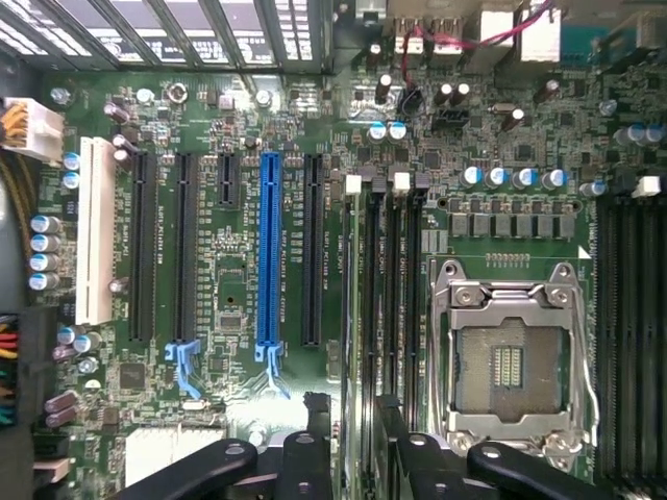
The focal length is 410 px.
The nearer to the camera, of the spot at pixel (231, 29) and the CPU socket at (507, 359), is the spot at pixel (231, 29).
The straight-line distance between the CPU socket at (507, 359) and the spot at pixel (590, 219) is 8.1 cm.
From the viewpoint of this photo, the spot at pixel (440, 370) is 19.8 cm away.
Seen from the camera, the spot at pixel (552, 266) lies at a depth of 20.1 cm.
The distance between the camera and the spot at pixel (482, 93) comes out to 20.3 cm.
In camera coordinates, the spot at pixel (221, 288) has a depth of 20.0 cm.
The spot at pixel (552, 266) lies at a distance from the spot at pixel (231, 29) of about 18.2 cm.
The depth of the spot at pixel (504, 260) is 20.1 cm.
